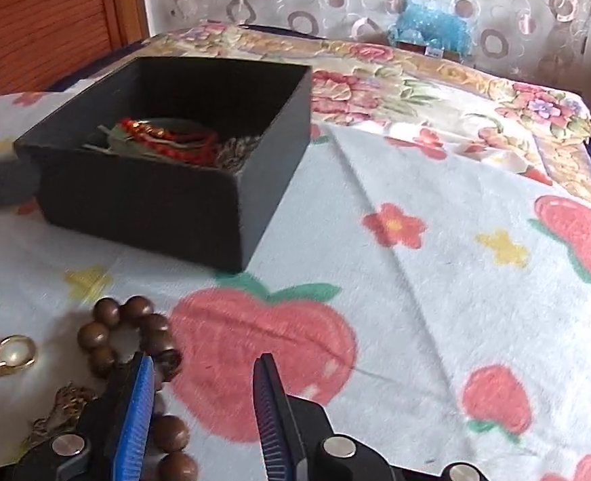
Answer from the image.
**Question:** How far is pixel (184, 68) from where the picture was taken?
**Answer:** Around 0.257 metres.

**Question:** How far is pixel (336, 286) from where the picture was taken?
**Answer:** Around 0.190 metres.

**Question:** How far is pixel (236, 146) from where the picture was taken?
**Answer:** Around 0.224 metres.

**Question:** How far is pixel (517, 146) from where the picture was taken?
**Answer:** Around 0.891 metres.

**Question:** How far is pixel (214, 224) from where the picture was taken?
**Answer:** Around 0.172 metres.

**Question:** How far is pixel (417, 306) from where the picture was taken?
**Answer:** Around 0.184 metres.

